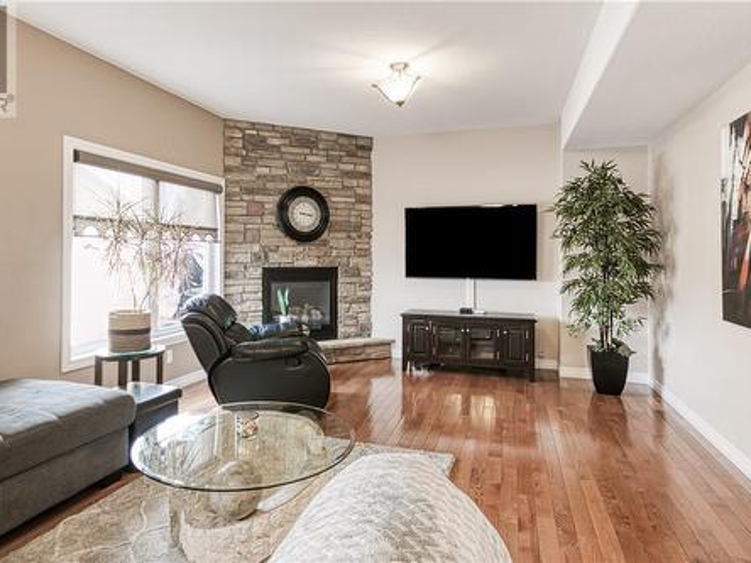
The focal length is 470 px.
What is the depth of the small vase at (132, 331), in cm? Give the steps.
Endpoints: (107, 330), (151, 330)
True size ≈ 30.5 cm
Size in the image = 151 − 107 = 44 px
Distance = focal length × true size / size in the image = 470 × 30.5 / 44 = 325.8 cm
